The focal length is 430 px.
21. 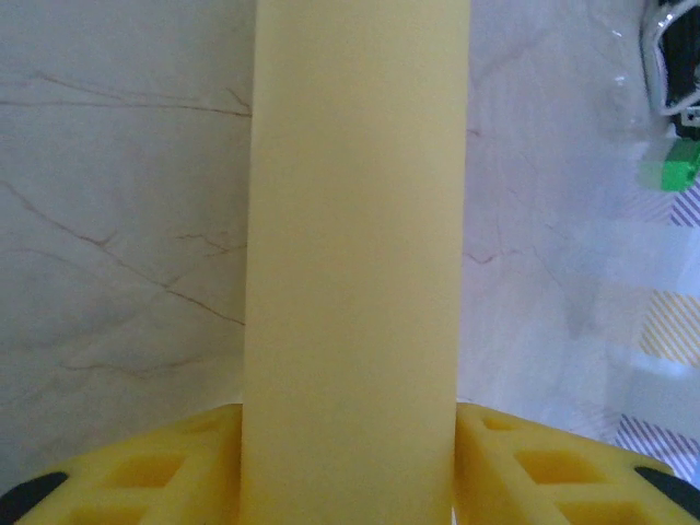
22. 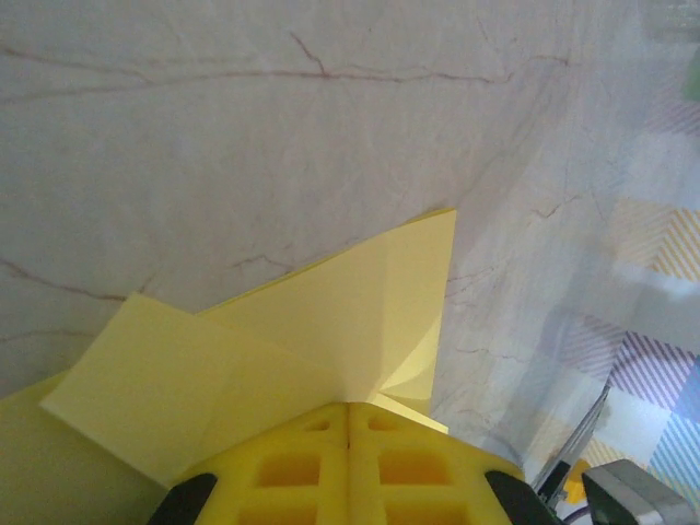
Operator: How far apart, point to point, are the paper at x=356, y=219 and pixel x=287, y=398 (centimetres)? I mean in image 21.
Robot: My estimate is 3.2 cm.
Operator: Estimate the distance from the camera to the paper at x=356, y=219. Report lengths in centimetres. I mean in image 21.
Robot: Its depth is about 6.9 cm.
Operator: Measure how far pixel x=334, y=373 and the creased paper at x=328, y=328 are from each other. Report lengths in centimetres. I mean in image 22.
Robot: My estimate is 1.1 cm.
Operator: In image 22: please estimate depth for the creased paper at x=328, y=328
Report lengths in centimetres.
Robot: It's about 7.9 cm away.
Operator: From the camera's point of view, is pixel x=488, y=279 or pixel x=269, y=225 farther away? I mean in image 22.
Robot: Pixel x=488, y=279 is deeper.
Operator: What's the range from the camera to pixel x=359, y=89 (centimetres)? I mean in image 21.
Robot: Looks like 6.8 cm.
